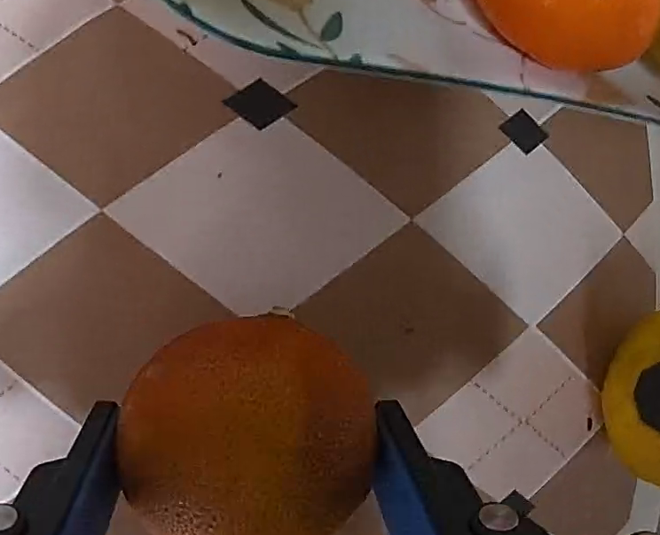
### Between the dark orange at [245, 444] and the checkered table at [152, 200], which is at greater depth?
The checkered table.

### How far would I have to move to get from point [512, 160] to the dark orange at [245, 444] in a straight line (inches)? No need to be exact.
5 in.

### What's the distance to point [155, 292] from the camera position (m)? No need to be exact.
0.13 m.

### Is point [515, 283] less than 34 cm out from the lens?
Yes.

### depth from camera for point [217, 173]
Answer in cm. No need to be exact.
14 cm.

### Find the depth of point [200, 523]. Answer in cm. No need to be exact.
9 cm.

